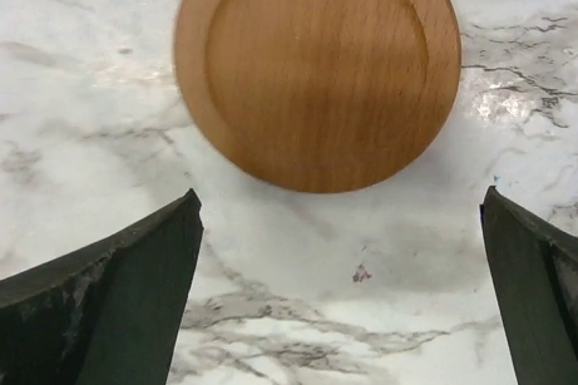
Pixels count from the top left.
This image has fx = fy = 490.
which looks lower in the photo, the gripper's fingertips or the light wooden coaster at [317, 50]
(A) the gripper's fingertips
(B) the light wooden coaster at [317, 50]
A
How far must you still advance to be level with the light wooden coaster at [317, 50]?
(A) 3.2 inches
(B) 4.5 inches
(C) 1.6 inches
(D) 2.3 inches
C
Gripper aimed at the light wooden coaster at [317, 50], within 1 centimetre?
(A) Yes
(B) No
B
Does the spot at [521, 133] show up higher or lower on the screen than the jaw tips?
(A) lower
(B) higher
B
